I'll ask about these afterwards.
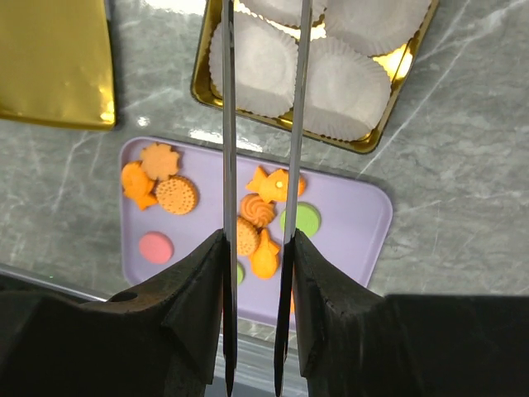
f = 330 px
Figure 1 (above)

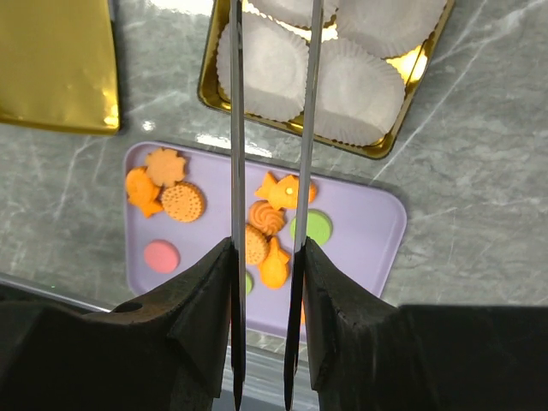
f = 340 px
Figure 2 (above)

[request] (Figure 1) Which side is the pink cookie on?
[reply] Left.
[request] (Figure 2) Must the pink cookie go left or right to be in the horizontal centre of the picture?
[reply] Right.
